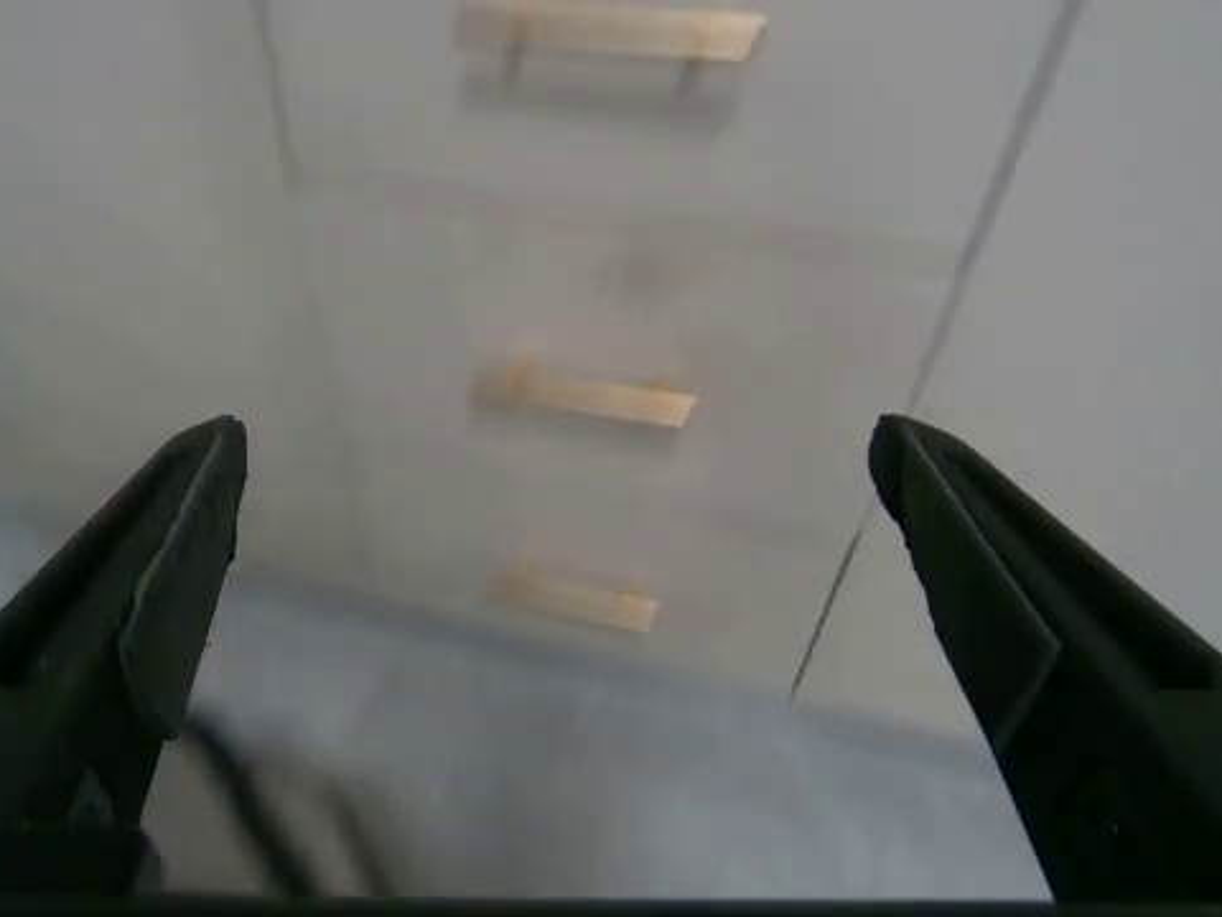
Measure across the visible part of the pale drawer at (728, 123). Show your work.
Real size ≈ 35.9 cm
Opposite edges: (288, 123), (1009, 123)
Apparent size = 1009 - 288 = 721 px
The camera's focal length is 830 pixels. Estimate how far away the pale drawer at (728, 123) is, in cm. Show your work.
Depth = focal length · real size / apparent size = 830 · 35.9 / 721 = 41.3 cm
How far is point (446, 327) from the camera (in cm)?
53.4
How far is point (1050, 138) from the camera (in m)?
0.364
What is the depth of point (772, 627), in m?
0.658
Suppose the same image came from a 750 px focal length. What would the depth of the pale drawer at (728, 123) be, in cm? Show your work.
Depth = focal length · real size / apparent size = 750 · 35.9 / 721 = 37.3 cm
